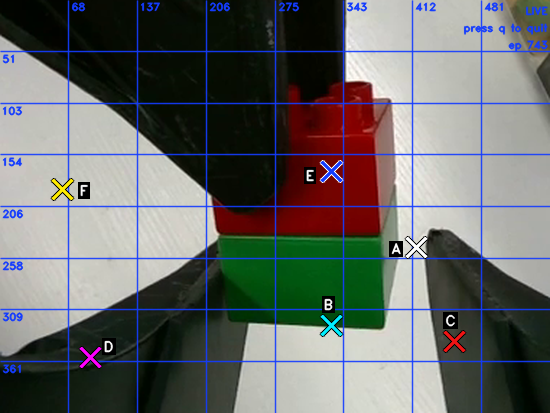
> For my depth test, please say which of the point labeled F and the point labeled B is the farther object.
point labeled F
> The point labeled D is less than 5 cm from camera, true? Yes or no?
no
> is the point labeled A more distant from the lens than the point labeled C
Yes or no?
yes
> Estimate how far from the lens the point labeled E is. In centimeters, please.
10.1
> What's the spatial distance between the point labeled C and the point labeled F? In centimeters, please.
36.1
